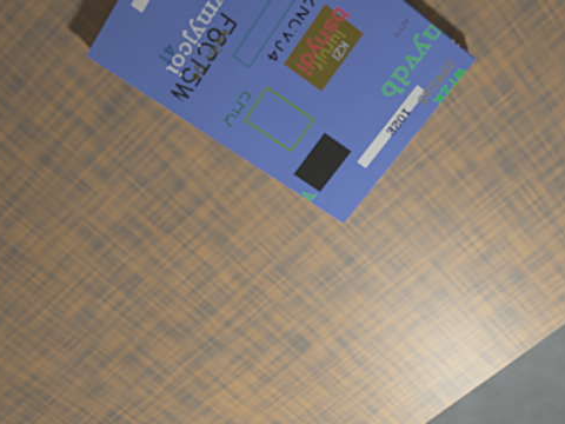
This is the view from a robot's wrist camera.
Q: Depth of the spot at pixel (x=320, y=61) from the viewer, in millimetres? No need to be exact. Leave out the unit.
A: 389
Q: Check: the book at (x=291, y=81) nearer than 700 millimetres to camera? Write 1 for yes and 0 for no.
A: 1
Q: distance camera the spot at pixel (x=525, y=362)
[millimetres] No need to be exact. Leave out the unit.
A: 1373
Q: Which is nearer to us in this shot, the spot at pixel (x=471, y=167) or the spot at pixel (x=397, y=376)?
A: spot at pixel (x=471, y=167)
